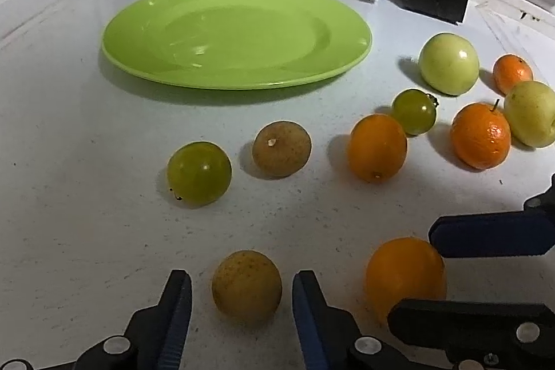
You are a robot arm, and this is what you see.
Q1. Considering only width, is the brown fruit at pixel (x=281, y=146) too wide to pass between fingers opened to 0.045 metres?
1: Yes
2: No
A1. 2

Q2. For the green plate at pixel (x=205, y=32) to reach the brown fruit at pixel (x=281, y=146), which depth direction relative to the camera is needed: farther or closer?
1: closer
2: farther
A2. 1

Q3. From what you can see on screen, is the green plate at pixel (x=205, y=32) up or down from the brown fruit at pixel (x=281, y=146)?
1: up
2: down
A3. 1

